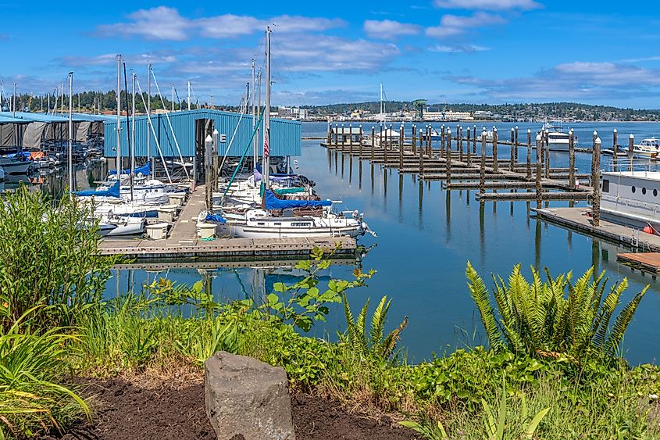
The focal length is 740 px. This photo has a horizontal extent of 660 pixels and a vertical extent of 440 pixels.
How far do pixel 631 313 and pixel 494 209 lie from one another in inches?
1483

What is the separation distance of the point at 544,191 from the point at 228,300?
45145mm

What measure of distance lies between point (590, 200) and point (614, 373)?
126 feet

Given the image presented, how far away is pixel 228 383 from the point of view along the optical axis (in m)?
6.14

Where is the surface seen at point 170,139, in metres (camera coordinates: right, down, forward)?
(-12.99, -6.56, 60.72)

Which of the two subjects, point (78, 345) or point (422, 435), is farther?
point (78, 345)

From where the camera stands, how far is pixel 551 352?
733cm

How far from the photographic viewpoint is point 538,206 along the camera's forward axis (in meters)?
42.2

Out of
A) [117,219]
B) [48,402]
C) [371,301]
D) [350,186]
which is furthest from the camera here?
[350,186]

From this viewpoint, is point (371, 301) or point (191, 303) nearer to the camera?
point (191, 303)

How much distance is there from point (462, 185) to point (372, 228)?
17802 millimetres

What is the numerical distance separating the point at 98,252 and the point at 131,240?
22.3 metres

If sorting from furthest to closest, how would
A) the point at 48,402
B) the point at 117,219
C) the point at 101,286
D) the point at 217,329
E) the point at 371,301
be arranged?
the point at 117,219
the point at 371,301
the point at 101,286
the point at 217,329
the point at 48,402

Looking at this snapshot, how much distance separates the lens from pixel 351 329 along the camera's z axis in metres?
8.04

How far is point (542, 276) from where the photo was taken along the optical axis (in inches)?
1066

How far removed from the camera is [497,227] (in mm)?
38000

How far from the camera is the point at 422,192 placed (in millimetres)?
54250

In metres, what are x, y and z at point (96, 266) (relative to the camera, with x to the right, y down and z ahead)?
(-2.99, 0.60, 9.55)

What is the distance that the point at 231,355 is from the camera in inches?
266

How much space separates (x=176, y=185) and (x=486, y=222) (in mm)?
21918

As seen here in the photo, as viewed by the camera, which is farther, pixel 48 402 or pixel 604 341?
pixel 604 341

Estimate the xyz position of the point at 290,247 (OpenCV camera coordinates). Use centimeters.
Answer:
(-155, 107, 2906)

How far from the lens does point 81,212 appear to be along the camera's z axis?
952 centimetres
